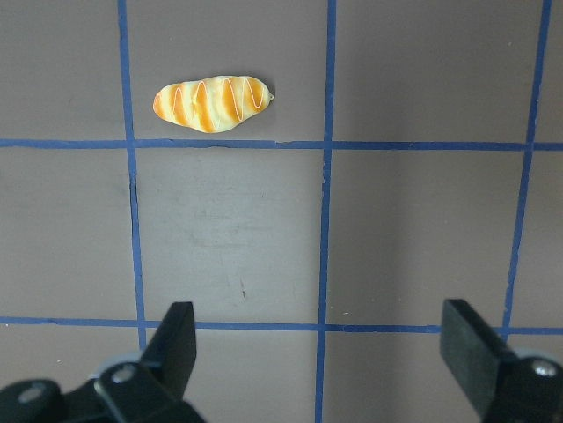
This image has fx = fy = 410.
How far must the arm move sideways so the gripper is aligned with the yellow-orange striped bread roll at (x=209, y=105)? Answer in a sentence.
The horizontal offset in the image from the tool tip to the yellow-orange striped bread roll at (x=209, y=105) is 106 millimetres to the left.
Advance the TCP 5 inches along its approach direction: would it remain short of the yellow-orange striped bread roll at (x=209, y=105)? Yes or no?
yes
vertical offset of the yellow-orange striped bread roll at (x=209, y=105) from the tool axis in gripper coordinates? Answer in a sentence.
The up/down move of the end effector in its own frame that lines it up with the yellow-orange striped bread roll at (x=209, y=105) is 90 millimetres up.
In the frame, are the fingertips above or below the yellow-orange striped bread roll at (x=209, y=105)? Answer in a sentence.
The fingertips appear below the yellow-orange striped bread roll at (x=209, y=105) in the frame.
